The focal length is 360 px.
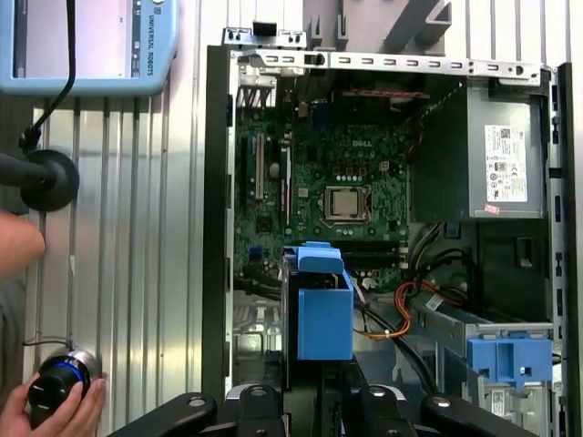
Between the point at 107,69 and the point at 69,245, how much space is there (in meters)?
0.24

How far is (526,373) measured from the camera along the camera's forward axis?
0.34 m

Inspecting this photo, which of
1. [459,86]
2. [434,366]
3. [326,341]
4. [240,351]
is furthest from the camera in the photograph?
[240,351]

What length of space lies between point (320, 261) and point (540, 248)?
1.083ft

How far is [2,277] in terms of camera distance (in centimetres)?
41.5

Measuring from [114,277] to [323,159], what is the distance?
324 millimetres

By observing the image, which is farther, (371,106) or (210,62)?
(371,106)

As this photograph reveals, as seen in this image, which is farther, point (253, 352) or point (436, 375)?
point (253, 352)

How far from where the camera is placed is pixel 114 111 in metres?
0.49

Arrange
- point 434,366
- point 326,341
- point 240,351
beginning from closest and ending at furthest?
1. point 326,341
2. point 434,366
3. point 240,351

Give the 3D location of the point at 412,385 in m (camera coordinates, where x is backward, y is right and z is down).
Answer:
(-0.469, 0.158, 0.213)

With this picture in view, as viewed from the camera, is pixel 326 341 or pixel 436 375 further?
pixel 436 375

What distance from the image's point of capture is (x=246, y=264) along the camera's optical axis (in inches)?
18.66

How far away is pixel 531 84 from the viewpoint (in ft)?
1.16

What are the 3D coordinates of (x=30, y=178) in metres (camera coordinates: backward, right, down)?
(-0.429, -0.315, -0.053)

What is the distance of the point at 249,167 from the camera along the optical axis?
18.87 inches

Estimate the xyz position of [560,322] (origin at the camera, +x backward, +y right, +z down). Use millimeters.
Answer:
(-347, 262, 97)

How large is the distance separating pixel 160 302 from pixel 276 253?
0.17 m

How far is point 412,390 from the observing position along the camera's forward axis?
46.9 cm

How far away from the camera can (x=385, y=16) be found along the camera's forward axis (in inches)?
20.31

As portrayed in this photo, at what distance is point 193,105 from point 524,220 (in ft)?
1.41

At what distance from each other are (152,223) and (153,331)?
0.15 meters

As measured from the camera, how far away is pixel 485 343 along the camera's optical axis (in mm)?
338
